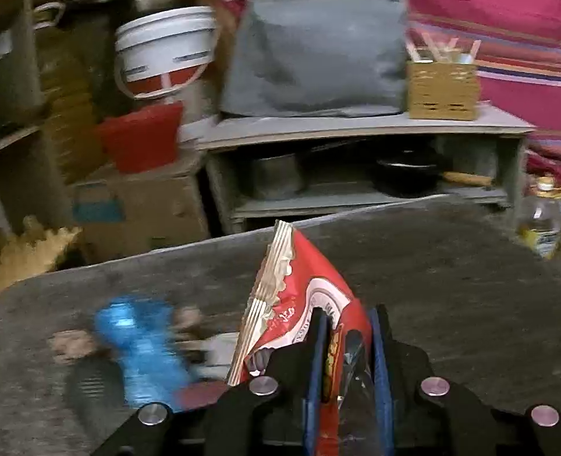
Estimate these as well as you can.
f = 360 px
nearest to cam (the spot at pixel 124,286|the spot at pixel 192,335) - the spot at pixel 192,335
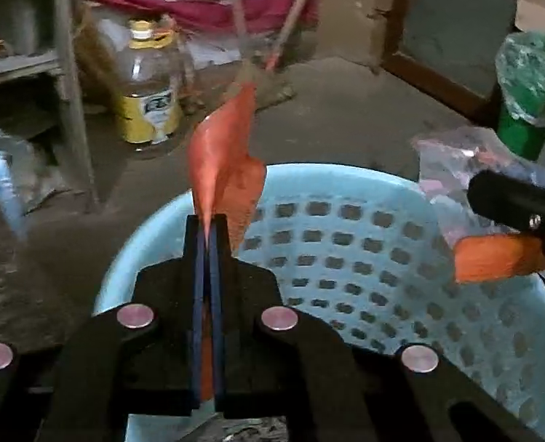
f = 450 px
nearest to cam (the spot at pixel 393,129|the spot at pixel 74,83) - the spot at pixel 74,83
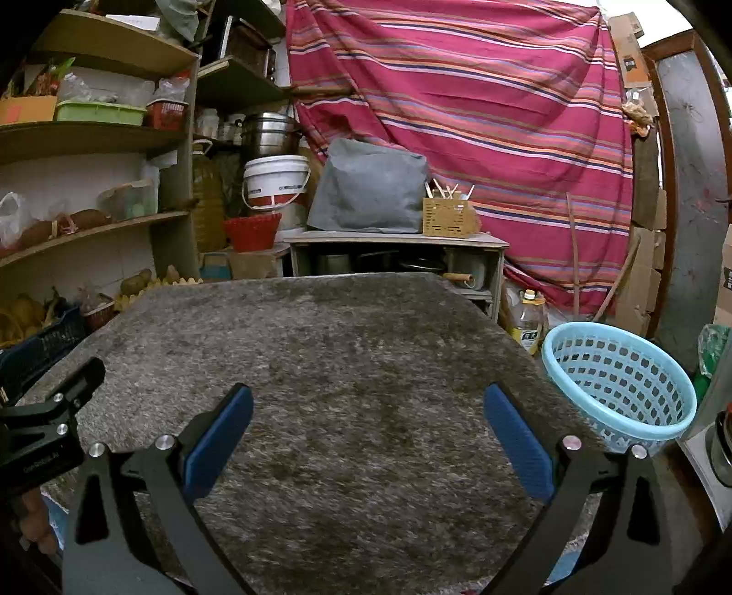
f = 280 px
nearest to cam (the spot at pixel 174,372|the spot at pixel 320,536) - the spot at pixel 320,536
